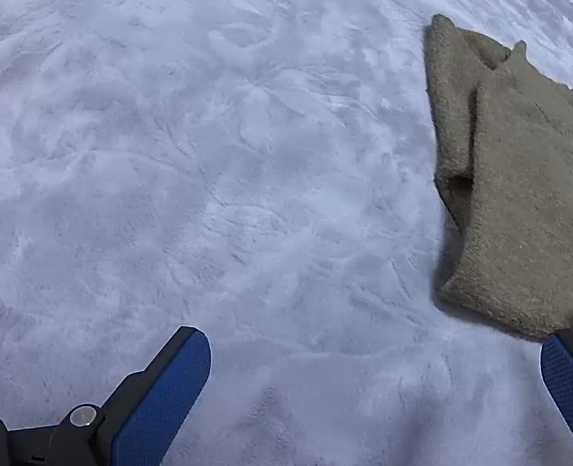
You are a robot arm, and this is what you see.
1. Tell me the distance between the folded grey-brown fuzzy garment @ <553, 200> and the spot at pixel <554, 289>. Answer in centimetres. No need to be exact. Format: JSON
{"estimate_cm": 7}
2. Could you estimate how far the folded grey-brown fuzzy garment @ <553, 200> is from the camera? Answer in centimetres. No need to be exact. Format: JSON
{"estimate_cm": 22}
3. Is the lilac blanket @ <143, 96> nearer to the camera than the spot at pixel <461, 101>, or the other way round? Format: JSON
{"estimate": "lilac blanket @ <143, 96>"}
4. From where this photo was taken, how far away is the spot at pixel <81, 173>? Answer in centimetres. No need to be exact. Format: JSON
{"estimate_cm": 14}
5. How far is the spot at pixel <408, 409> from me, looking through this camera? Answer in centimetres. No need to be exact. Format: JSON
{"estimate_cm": 14}
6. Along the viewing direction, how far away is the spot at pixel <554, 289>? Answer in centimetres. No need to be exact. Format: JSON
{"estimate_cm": 19}
